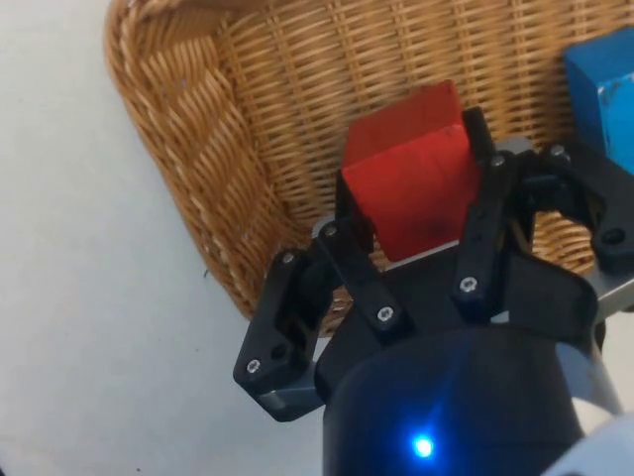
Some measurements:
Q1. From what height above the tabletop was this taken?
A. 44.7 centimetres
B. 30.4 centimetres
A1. B

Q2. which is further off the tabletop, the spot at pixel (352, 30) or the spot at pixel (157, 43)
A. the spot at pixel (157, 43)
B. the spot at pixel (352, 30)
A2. A

